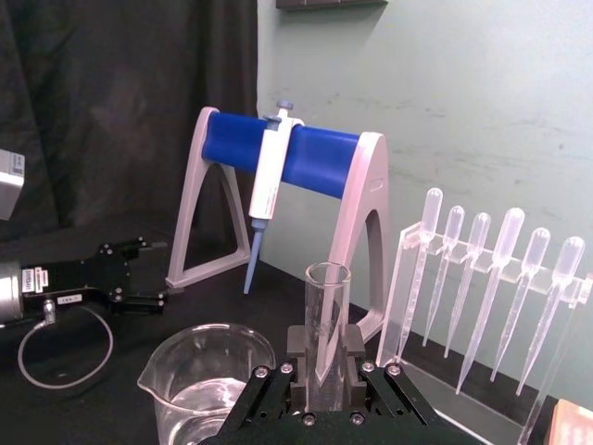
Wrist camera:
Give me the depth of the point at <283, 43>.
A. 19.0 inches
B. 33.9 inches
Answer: B
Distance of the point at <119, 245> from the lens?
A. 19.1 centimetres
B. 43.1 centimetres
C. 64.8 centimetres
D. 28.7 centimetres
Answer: B
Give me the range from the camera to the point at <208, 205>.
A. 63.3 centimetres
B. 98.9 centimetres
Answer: B
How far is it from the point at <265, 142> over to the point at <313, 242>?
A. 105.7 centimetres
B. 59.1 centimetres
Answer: B
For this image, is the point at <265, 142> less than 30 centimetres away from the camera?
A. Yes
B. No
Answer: B
